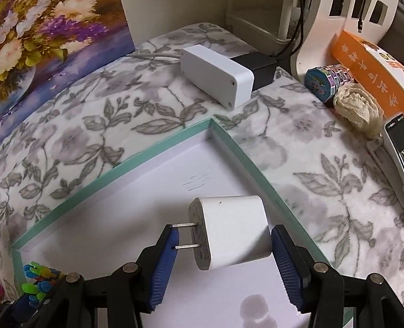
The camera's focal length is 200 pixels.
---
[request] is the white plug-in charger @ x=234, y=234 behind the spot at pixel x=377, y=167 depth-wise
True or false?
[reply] false
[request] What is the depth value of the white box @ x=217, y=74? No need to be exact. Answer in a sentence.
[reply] I'd estimate 9 inches.
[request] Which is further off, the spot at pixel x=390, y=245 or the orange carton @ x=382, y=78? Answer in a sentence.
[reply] The orange carton @ x=382, y=78 is the more distant one.
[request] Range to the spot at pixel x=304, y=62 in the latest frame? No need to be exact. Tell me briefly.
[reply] 11 inches, roughly.
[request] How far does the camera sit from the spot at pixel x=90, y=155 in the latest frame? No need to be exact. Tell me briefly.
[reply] 9 inches.
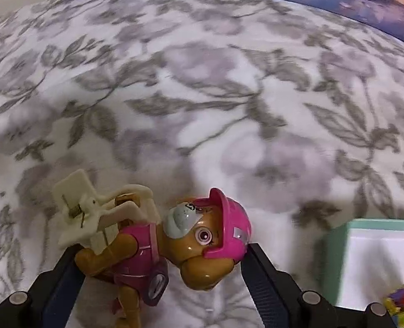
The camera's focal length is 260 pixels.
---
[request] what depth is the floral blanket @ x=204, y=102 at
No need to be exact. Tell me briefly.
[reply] Around 7 inches.
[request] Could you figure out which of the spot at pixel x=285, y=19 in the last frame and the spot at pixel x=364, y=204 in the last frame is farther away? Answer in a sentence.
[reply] The more distant is the spot at pixel x=285, y=19 in the last frame.
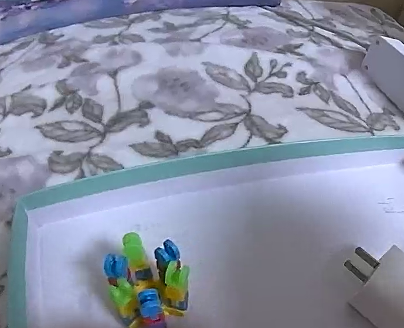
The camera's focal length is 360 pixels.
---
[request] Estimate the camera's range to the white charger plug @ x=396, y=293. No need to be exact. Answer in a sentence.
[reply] It's roughly 6 inches from the lens.
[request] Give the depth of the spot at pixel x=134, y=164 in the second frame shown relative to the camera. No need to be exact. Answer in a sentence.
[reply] The spot at pixel x=134, y=164 in the second frame shown sits about 7 inches away.
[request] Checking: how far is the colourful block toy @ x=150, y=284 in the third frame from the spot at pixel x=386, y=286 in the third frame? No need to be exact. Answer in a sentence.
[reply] They're about 5 inches apart.
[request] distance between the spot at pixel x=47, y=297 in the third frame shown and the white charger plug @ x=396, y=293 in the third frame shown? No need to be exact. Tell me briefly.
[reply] Looks like 8 inches.
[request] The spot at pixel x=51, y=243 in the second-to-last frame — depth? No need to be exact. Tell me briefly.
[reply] Depth: 6 inches.
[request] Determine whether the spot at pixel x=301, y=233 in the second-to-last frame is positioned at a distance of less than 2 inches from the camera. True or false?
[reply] false
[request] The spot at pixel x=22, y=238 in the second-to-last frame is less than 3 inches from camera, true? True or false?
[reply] false
